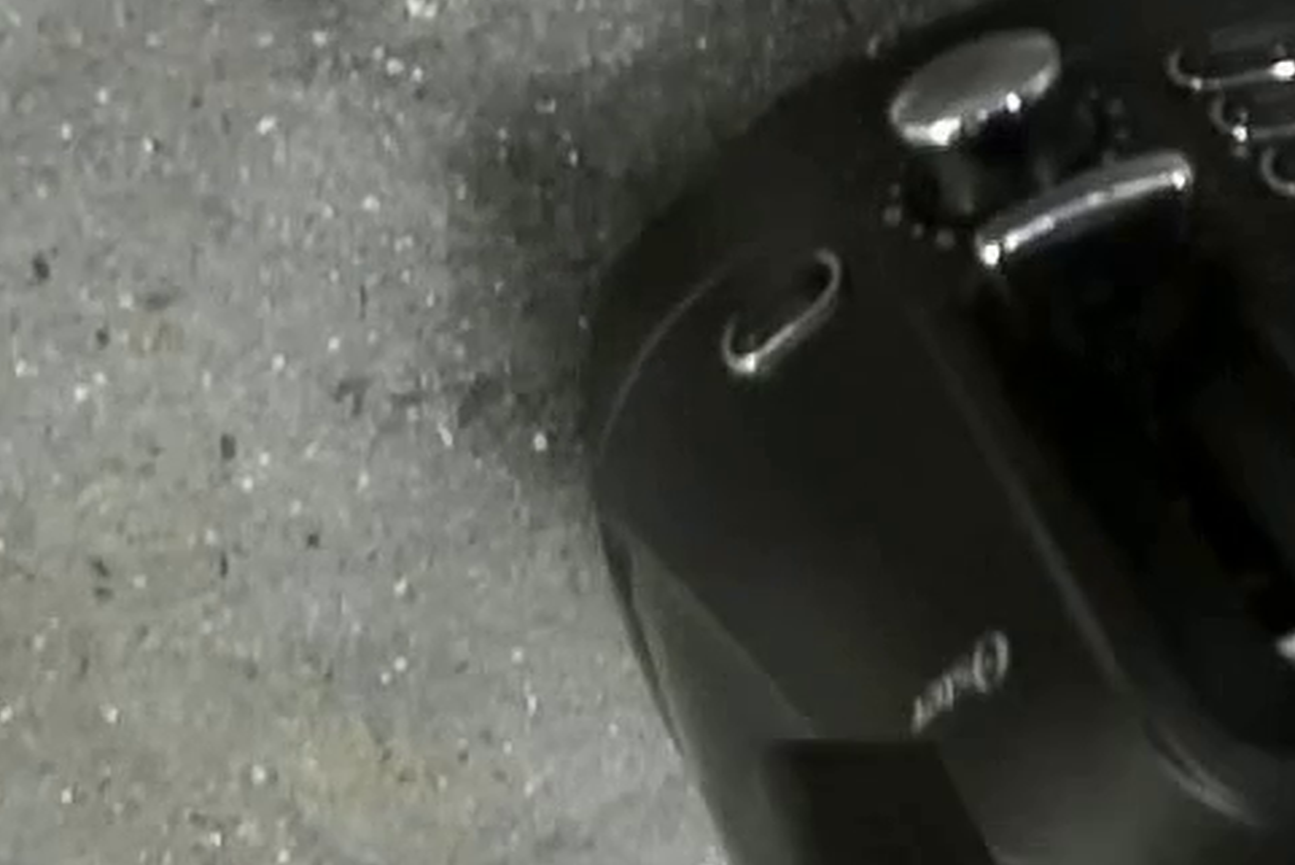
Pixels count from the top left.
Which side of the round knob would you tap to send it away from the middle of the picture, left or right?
left
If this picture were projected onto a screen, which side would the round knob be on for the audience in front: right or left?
right
